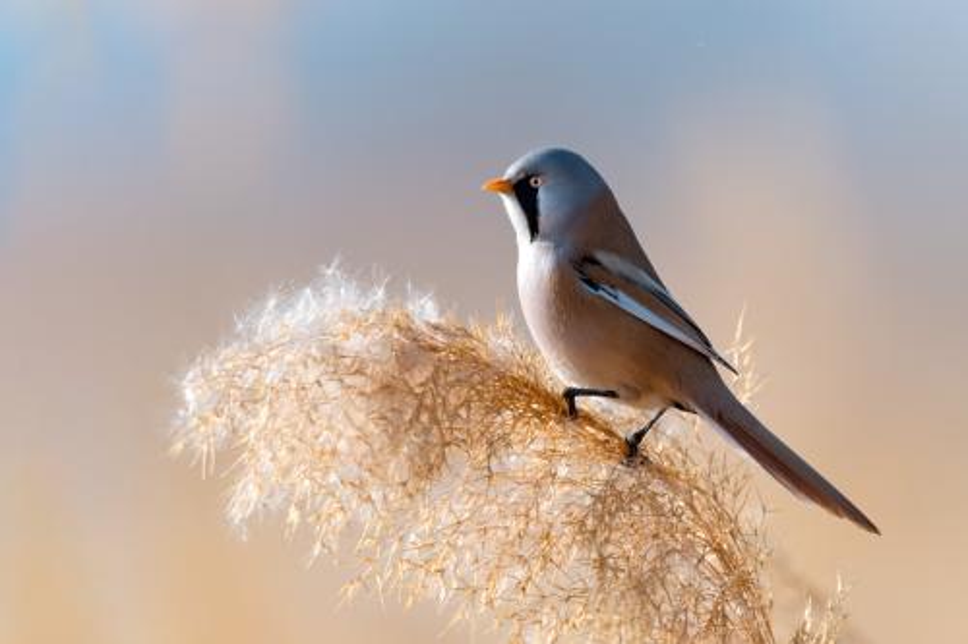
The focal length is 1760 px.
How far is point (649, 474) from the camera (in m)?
0.457
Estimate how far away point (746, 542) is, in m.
0.451
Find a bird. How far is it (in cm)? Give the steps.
Position in the image: (626, 318)
Edges: (498, 178), (870, 530)
Size in the image = sqrt((870 - 498)^2 + (530 - 178)^2) = 512 px
Actual size ≈ 15.2 cm
Distance = focal length * actual size / size in the image = 1760 * 15.2 / 512 = 52.2 cm
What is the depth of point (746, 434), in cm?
49.6
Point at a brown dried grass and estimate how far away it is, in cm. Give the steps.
Position in the image: (477, 472)
Edges: (198, 362), (837, 623)
Size in the image = sqrt((837 - 198)^2 + (623 - 362)^2) = 690 px
Actual size ≈ 17.7 cm
Distance = focal length * actual size / size in the image = 1760 * 17.7 / 690 = 45.1 cm
